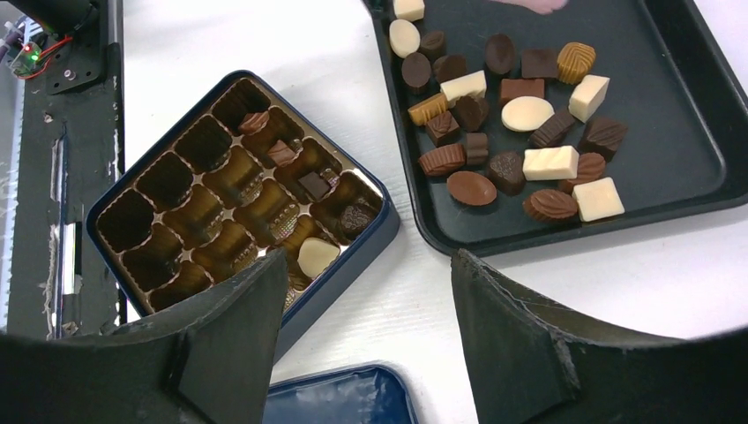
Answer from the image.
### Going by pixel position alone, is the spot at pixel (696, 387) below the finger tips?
Yes.

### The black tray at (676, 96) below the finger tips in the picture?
No.

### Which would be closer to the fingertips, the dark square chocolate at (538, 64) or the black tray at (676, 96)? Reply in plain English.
It would be the dark square chocolate.

